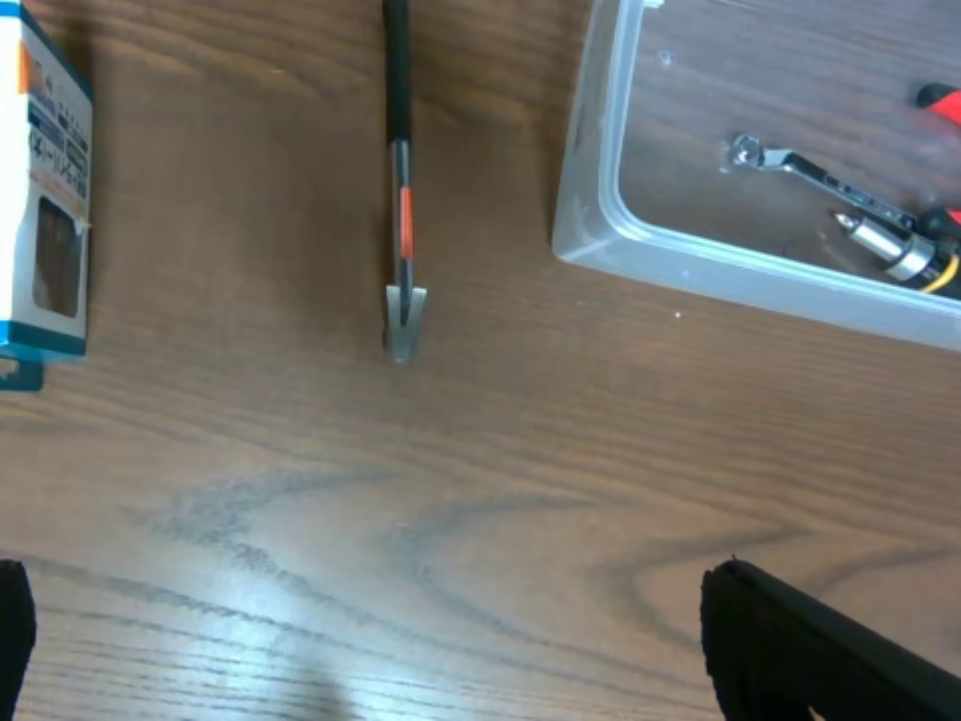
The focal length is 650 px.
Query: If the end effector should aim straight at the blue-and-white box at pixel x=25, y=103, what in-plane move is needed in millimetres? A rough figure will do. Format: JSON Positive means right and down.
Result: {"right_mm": -139, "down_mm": -53}
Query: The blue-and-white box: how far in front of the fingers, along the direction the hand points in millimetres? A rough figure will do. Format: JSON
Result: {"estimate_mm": 191}
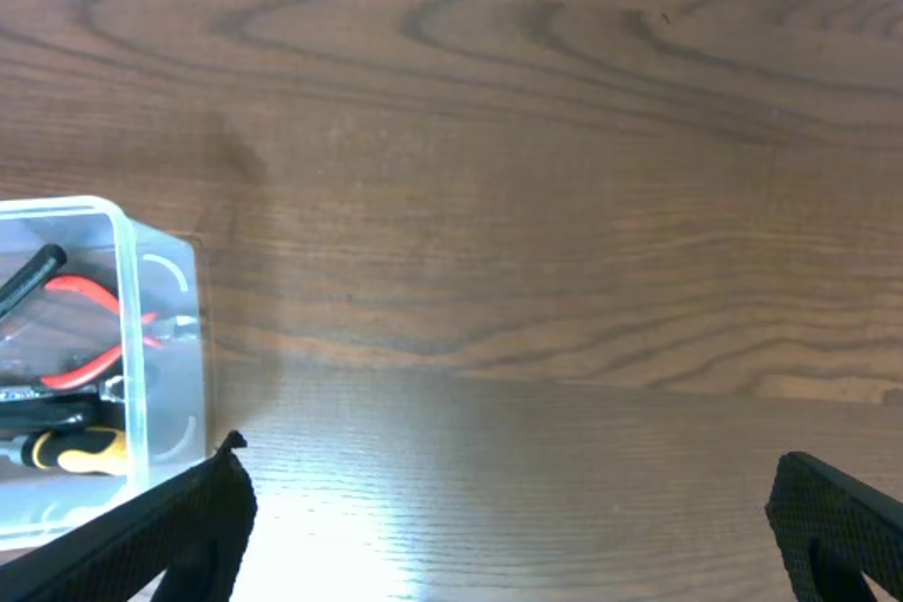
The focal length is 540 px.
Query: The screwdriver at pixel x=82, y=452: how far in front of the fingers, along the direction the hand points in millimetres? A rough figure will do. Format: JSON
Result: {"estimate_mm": 203}
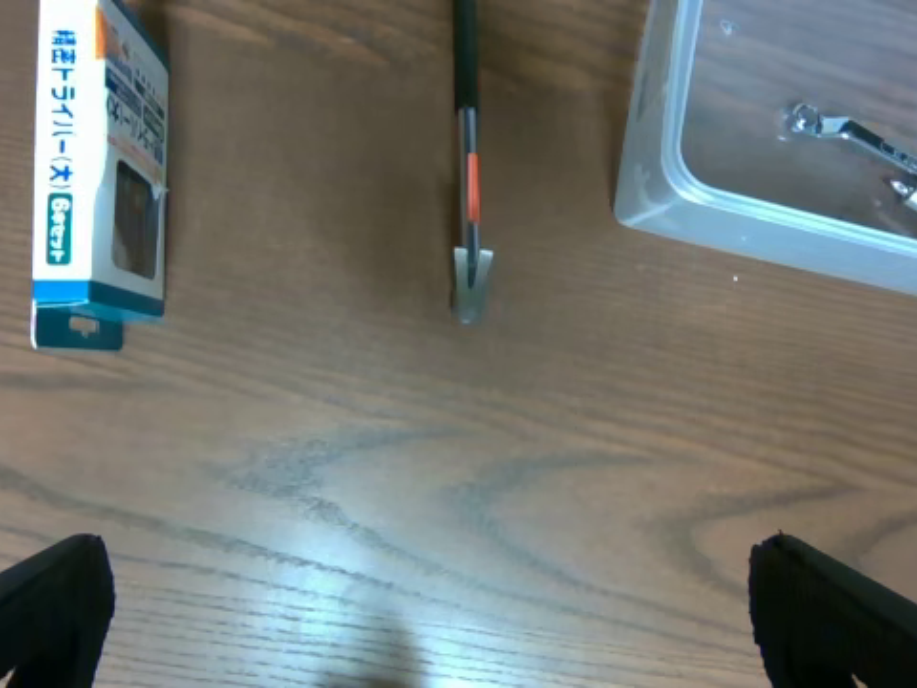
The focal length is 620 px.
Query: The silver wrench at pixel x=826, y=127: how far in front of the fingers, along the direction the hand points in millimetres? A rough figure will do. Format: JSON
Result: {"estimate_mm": 285}
